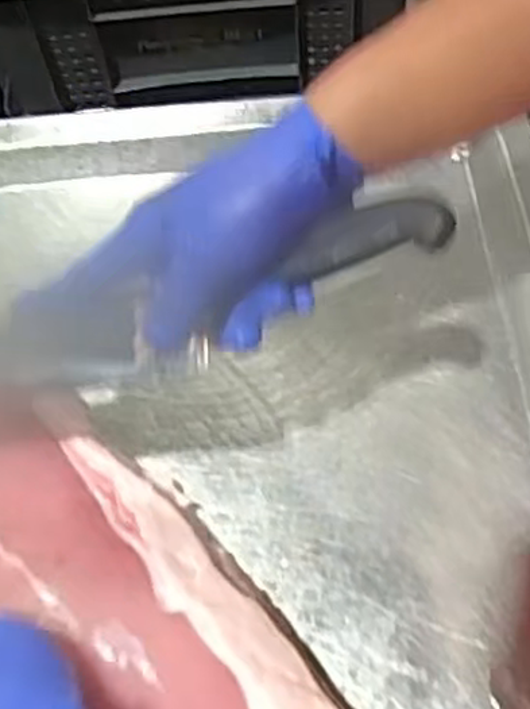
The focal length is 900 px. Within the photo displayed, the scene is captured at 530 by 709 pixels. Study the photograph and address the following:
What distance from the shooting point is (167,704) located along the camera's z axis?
447 millimetres

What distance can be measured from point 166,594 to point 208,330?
0.134 m

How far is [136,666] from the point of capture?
1.489ft

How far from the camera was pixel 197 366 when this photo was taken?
429 mm

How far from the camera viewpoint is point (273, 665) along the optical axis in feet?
1.504

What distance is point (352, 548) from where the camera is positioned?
53.6cm

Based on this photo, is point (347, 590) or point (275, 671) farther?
point (347, 590)

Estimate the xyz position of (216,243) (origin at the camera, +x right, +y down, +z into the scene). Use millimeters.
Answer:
(-22, -50, 407)

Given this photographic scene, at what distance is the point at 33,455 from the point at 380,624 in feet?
0.684

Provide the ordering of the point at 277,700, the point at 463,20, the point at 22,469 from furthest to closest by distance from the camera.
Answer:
1. the point at 22,469
2. the point at 277,700
3. the point at 463,20

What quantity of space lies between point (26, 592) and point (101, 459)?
72 mm

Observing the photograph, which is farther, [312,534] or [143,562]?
[312,534]

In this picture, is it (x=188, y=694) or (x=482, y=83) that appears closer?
(x=482, y=83)

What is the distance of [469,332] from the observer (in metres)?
0.583

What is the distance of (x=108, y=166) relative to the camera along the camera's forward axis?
25.60 inches

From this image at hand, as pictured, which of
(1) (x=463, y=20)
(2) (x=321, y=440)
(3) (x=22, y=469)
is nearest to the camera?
(1) (x=463, y=20)

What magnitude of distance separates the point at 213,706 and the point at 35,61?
81.6 centimetres

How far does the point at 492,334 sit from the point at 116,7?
624 mm

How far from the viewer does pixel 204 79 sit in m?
1.090

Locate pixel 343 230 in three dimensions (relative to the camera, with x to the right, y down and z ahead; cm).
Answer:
(3.6, -5.8, 41.5)

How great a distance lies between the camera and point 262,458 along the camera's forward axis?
0.566 metres

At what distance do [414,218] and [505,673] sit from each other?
0.251m

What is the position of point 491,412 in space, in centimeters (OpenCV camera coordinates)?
(14.1, 3.5, 56.3)
